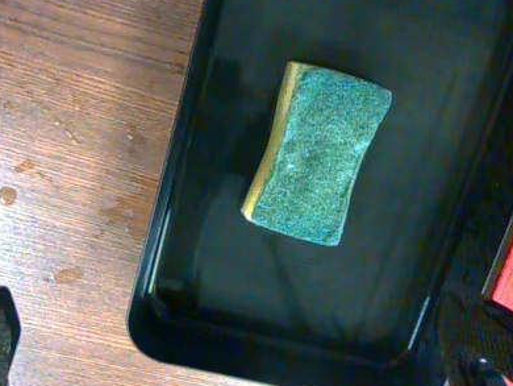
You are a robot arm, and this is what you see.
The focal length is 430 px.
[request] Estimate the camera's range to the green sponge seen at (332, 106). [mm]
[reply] About 231 mm.
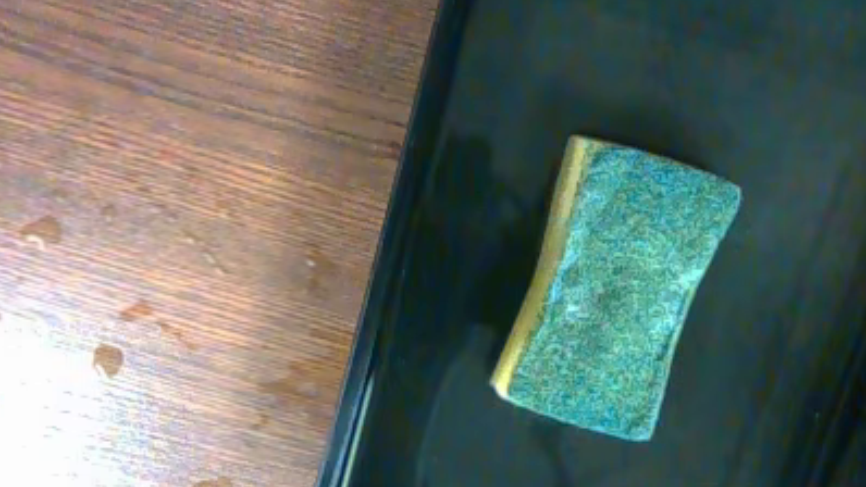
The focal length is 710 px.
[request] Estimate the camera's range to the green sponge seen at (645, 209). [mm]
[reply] About 231 mm.
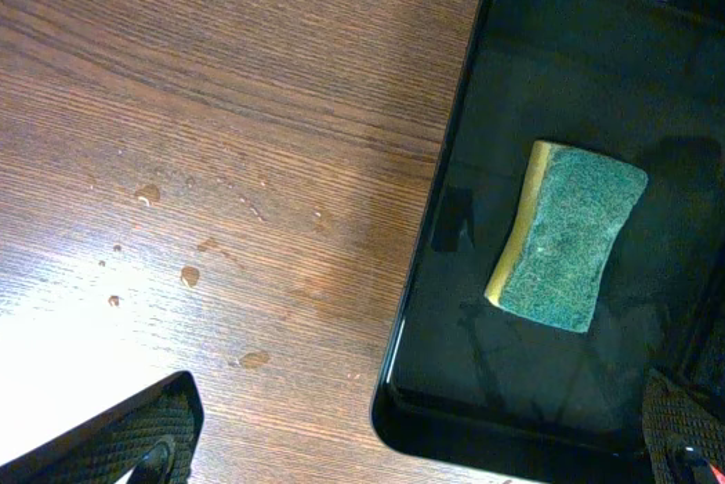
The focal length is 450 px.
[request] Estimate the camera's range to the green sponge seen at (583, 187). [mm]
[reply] About 228 mm.
